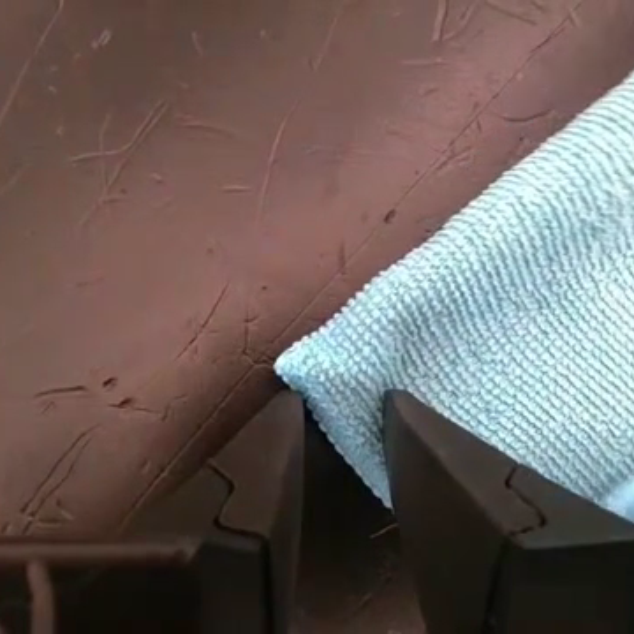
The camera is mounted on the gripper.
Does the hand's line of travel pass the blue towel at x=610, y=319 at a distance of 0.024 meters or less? no
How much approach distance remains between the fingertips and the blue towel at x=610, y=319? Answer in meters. 0.006
